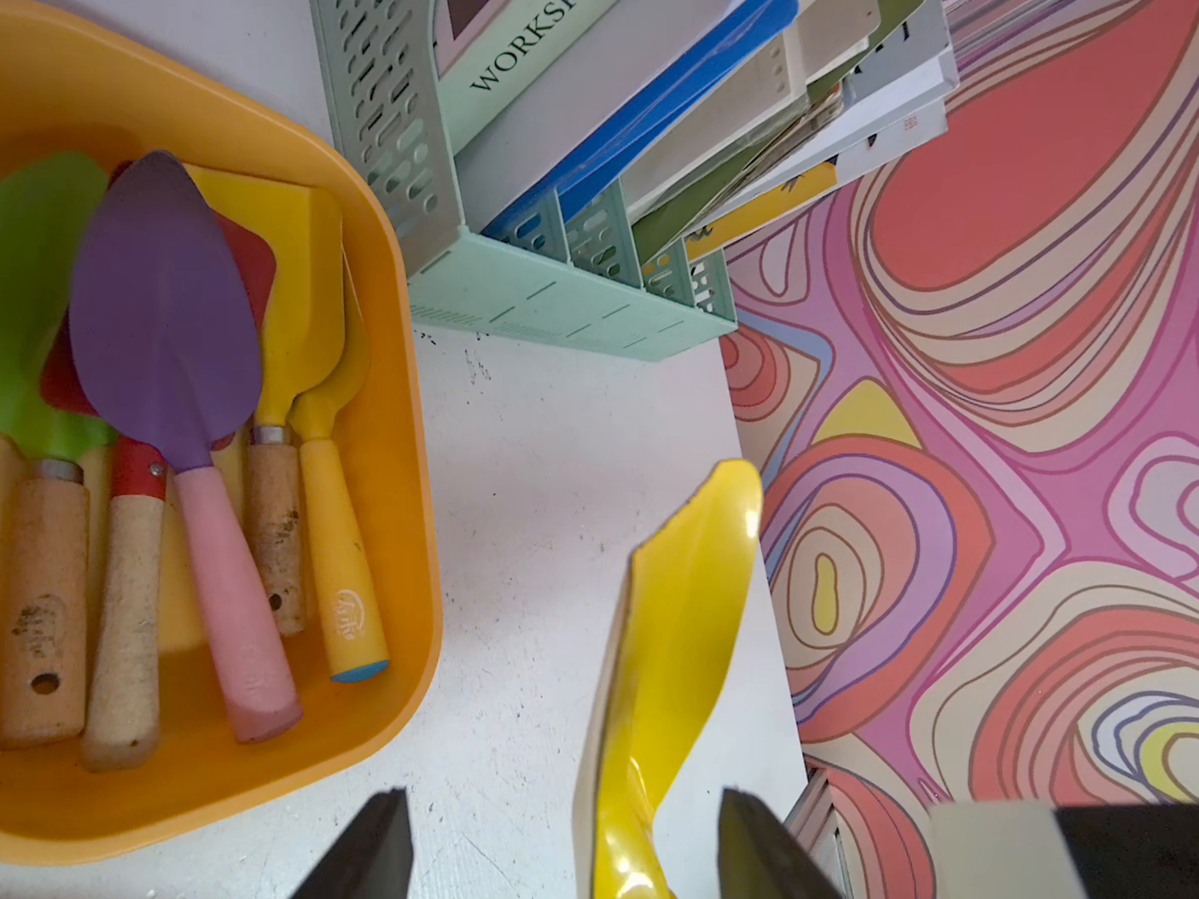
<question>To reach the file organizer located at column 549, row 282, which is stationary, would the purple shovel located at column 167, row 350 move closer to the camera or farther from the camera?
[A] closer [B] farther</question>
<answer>B</answer>
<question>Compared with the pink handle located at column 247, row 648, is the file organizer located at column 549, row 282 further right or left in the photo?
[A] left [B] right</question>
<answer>B</answer>
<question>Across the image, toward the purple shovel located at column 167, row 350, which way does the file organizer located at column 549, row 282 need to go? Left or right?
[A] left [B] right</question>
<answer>A</answer>
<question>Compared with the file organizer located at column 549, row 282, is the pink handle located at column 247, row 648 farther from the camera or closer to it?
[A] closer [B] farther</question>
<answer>A</answer>
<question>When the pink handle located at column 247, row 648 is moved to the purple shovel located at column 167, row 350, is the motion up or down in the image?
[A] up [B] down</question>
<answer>A</answer>
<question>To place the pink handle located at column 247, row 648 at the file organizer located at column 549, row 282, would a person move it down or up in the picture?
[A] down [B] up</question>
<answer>B</answer>
